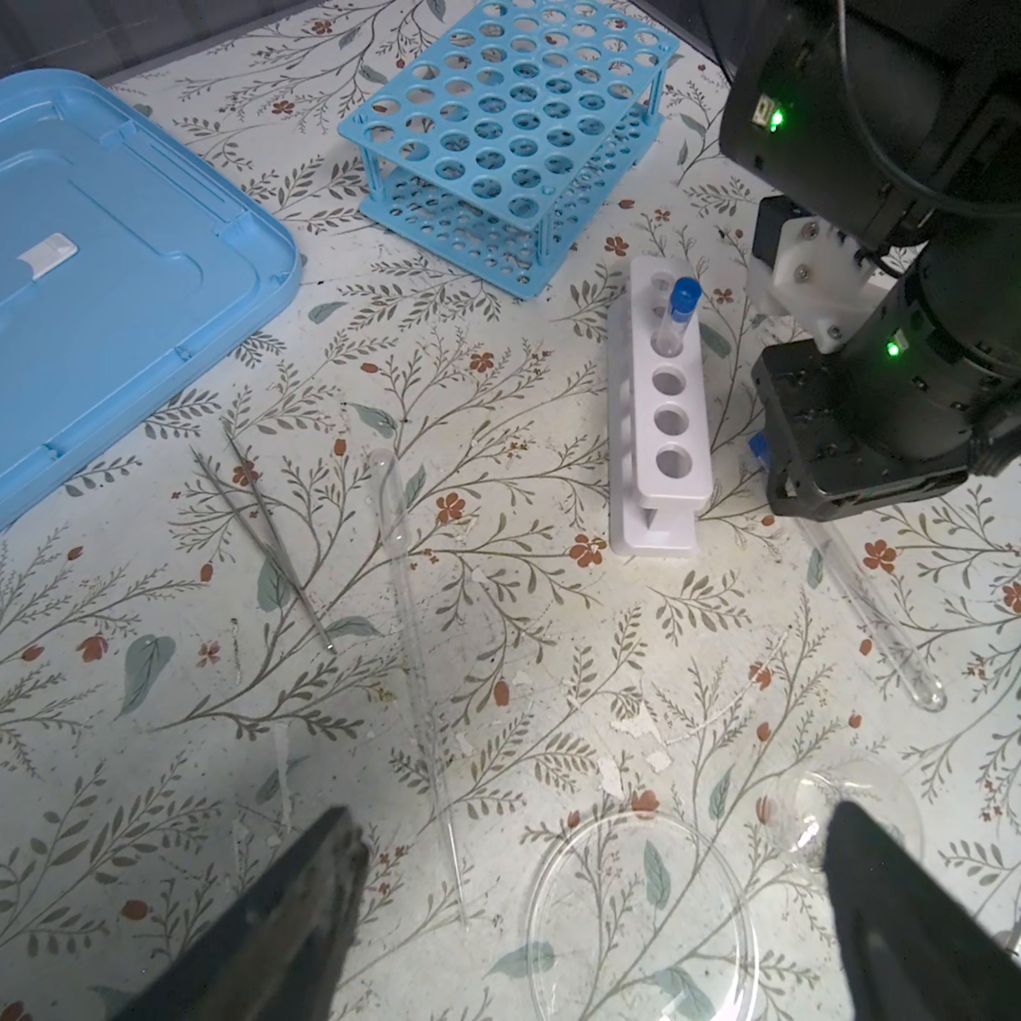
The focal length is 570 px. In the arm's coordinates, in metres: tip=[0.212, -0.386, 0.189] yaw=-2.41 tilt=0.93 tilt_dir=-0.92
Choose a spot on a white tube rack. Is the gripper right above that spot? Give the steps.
White tube rack: at (660, 415)
Where the gripper would land: (545, 828)
Gap right in the image ≈ 0.053 m
Gap up in the image ≈ 0.173 m
Image right, in the arm's axes = (cos(yaw), sin(yaw)) = (cos(-2.41), sin(-2.41)) = (-0.744, -0.668)
Image up, in the arm's axes = (-sin(yaw), cos(yaw)) = (0.668, -0.744)
Move = gap right * image right + gap up * image up = 0.053 * (-0.744, -0.668) + 0.173 * (0.668, -0.744) = (0.076, -0.164) m
Target = tip + move = (0.212, -0.386) + (0.076, -0.164) = (0.288, -0.550) m
Length of the move = sqrt(0.076^2 + (-0.164)^2) = 0.181 m
Lined up (within 0.02 m)? 0.181 >= 0.02, so no
